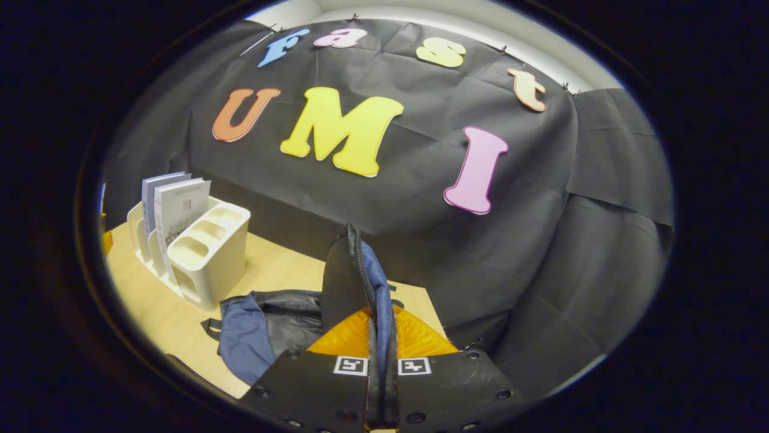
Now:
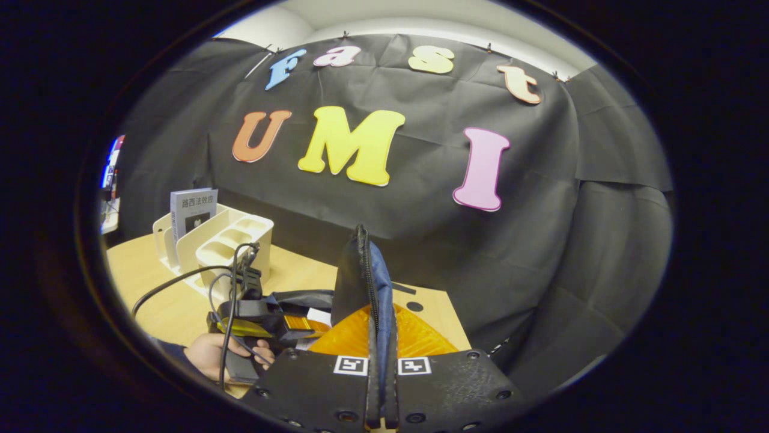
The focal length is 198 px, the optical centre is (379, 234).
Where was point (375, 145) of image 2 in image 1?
[367, 133]
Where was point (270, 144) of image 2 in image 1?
[253, 123]
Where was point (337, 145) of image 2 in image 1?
[325, 129]
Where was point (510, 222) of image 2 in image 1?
[495, 225]
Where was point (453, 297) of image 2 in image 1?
[432, 295]
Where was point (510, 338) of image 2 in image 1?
[485, 337]
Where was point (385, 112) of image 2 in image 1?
[382, 99]
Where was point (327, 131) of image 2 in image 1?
[316, 113]
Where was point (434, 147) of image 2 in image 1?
[430, 142]
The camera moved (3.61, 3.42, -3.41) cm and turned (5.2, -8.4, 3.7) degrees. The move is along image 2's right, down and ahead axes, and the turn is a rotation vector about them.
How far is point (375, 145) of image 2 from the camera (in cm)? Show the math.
Same point in image 1: (367, 133)
Lens distortion: too large to triangulate
Estimated depth ≈ 59.6 cm
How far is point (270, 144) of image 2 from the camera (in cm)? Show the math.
Same point in image 1: (253, 123)
Lens distortion: too large to triangulate
Estimated depth ≈ 65.9 cm
